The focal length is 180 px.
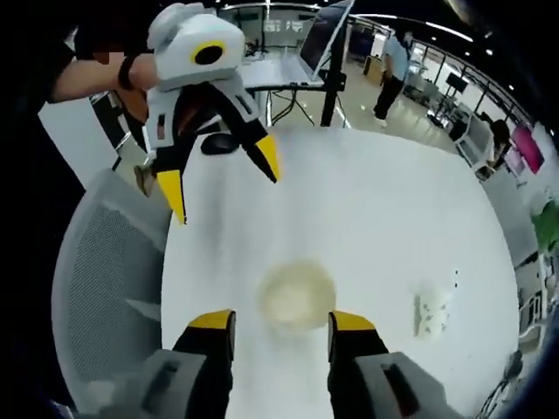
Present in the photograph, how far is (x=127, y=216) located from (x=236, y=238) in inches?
10.13

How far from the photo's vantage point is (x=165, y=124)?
0.386 feet

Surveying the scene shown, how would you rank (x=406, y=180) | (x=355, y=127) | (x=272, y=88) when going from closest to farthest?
(x=272, y=88) → (x=406, y=180) → (x=355, y=127)

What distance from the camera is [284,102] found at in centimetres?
189.2

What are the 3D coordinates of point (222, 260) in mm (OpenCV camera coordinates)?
(-94, 60, 281)

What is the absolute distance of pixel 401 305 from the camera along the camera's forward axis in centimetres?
24.6

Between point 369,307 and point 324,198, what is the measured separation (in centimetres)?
21.7

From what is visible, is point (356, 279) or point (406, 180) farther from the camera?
point (406, 180)

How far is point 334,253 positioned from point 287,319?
16.7 cm

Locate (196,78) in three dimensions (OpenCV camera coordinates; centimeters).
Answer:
(-7.5, -13.0, 11.1)

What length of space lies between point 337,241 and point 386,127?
2.420 m

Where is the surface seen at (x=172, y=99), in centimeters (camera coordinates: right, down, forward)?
(-9.5, -10.9, 11.2)

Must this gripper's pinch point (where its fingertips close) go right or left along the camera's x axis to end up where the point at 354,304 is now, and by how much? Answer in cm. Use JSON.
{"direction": "right", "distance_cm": 10.3}

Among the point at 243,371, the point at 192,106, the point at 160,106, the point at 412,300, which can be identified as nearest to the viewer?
the point at 160,106

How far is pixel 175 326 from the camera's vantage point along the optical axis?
221 millimetres

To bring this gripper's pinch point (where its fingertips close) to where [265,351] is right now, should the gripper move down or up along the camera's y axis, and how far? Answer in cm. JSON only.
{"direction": "down", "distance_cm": 12.7}

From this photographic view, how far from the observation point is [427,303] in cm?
20.7

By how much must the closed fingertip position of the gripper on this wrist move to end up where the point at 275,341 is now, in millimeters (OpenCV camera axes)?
(-19, 114, 96)

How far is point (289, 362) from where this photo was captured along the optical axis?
0.207m

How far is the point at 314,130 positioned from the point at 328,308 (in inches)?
18.32

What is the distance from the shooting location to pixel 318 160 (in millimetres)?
401

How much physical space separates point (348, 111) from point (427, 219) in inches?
89.46

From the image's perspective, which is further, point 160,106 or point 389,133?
point 389,133

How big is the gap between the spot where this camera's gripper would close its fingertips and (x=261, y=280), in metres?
0.150

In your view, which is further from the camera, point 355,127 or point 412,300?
point 355,127

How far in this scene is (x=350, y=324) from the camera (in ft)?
0.286

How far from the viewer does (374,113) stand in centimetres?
204.0
